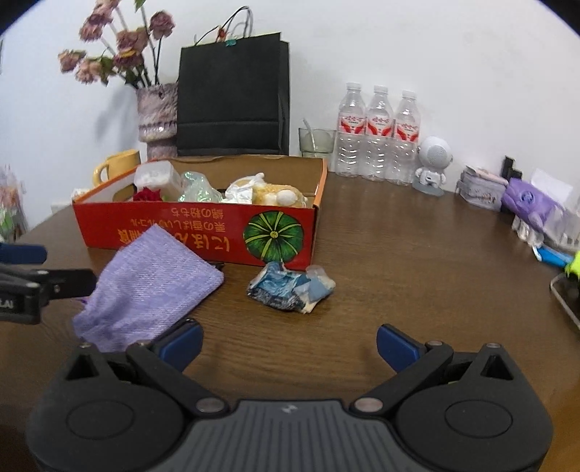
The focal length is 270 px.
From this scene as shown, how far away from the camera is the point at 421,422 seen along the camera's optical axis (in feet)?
0.151

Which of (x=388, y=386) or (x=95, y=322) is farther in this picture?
(x=95, y=322)

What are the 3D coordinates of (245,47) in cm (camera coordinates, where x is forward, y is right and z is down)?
(43.4, -9.6, -45.5)

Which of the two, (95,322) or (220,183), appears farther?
(220,183)

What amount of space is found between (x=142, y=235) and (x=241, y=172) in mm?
261

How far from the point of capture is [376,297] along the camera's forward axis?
0.827 ft

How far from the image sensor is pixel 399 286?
0.879 ft

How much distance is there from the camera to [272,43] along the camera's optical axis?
414mm

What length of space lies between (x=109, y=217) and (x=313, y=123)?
1.694 feet

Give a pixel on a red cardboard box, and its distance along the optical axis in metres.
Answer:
[203, 232], 0.271 metres

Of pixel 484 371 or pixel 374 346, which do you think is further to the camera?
pixel 374 346

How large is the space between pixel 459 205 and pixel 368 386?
1.674ft

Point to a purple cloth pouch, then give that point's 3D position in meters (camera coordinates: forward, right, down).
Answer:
[152,287], at (0.218, -0.124, 0.023)

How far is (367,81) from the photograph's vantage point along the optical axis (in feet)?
1.691

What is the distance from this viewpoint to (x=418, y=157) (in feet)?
1.809

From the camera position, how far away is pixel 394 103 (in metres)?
0.523

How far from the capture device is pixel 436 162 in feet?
1.699

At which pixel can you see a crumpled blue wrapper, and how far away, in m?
(290, 287), 0.232 m

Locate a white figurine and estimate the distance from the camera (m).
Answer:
(433, 163), 0.524 m

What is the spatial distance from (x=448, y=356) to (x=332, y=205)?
39.8 centimetres

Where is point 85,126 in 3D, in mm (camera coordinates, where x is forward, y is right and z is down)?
(707, -784, -517)
